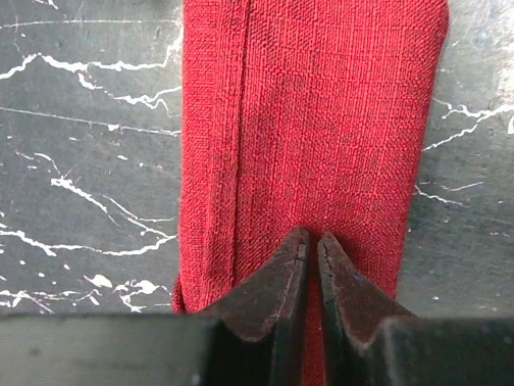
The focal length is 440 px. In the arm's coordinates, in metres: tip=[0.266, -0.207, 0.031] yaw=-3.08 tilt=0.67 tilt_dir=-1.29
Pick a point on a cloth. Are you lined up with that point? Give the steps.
Cloth: pixel (315, 16)
Spot straight below the gripper: (320, 220)
Offset right in the image ≈ 0.000 m
Offset up in the image ≈ 0.071 m
Image right, in the arm's axes = (cos(yaw), sin(yaw)) = (cos(-3.08), sin(-3.08)) = (-0.998, -0.062)
Image up, in the arm's axes = (-sin(yaw), cos(yaw)) = (0.062, -0.998)
Move = offset right × image right + offset up × image up = 0.000 × (-0.998, -0.062) + 0.071 × (0.062, -0.998) = (0.004, -0.071) m
Target = tip + move = (0.266, -0.207) + (0.004, -0.071) = (0.270, -0.278) m
Length of the move = √(0.004² + (-0.071)²) = 0.071 m
Lined up (within 0.02 m)? 0.071 ≥ 0.02, so no
